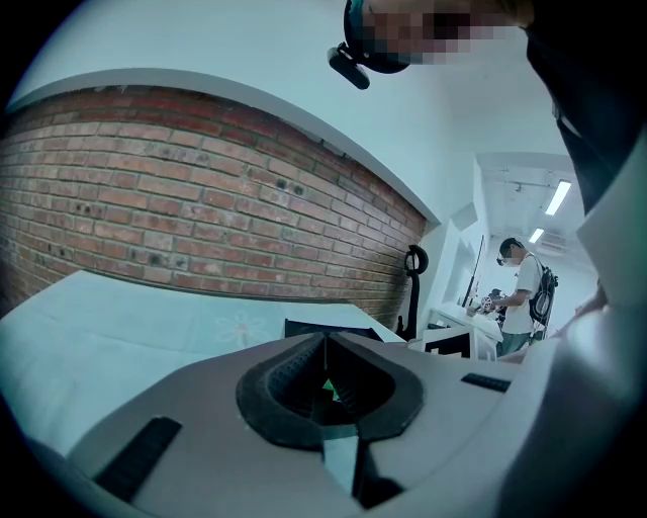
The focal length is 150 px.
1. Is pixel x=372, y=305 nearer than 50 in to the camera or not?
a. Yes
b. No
a
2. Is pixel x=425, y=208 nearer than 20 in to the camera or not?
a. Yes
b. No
b
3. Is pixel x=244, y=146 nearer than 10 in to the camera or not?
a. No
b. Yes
a
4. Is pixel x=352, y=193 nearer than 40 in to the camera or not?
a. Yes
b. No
a
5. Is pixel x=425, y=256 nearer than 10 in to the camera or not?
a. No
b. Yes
a
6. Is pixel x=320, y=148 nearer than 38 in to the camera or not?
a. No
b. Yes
b
